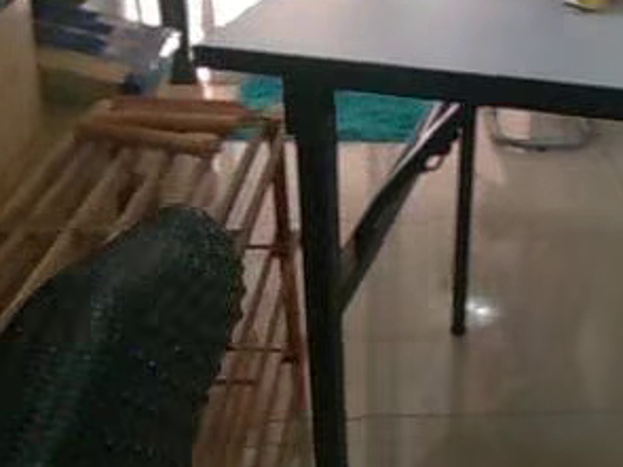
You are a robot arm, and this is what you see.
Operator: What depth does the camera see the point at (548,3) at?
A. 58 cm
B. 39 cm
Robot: A
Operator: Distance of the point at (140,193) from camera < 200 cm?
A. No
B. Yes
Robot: B
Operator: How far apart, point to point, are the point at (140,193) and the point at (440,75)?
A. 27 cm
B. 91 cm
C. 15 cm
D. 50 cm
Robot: D
